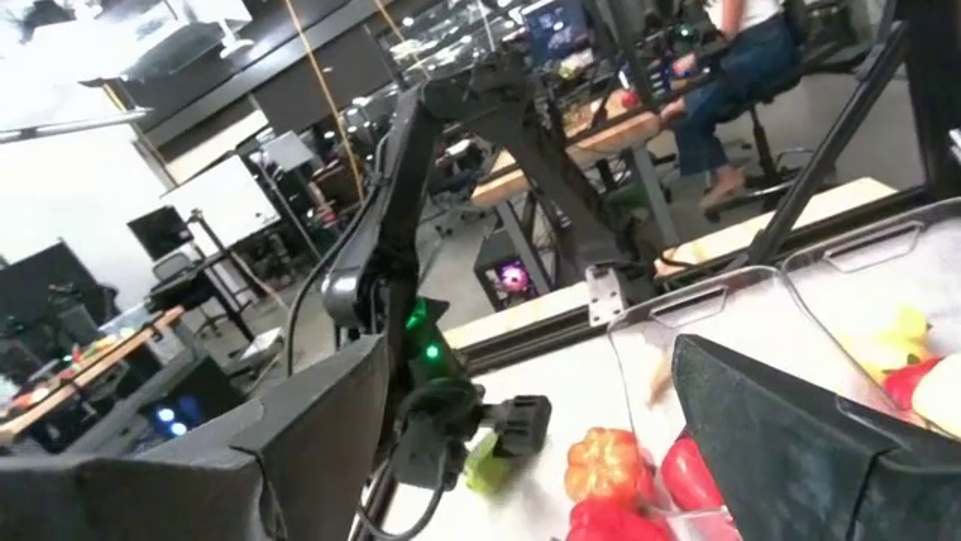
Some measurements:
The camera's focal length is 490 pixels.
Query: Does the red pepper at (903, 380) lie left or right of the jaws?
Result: In this image, the red pepper at (903, 380) sits on the gripper's right.
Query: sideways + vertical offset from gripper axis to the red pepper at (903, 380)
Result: To center the red pepper at (903, 380) on the tool axis, the gripper moves 0.279m right and 0.127m down.
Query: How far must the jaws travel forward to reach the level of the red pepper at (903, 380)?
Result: Counting only the direction the gripper points, the red pepper at (903, 380) is ahead of the jaw tips by 0.194m.
